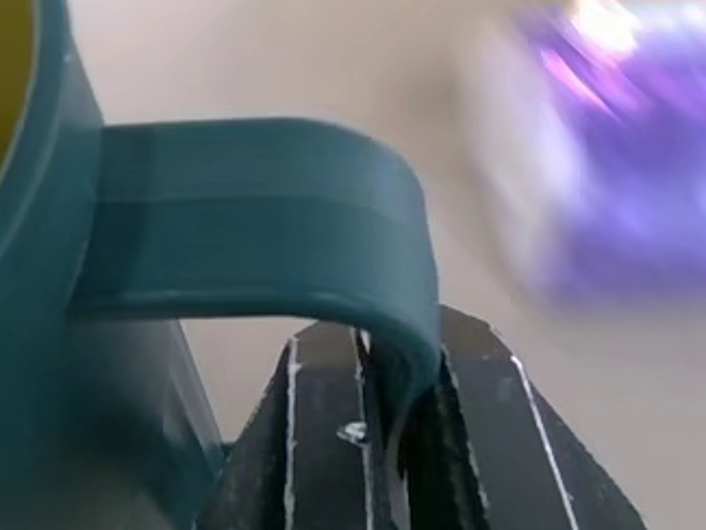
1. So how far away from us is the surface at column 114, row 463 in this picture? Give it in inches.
Roughly 3.1 inches
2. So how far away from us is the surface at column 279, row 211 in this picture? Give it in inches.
Roughly 2.8 inches
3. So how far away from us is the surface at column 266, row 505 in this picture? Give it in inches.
Roughly 2.5 inches
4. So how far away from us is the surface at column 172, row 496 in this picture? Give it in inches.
Roughly 3.7 inches
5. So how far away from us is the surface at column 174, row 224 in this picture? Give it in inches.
Roughly 2.7 inches
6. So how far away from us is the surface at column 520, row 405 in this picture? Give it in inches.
Roughly 2.9 inches
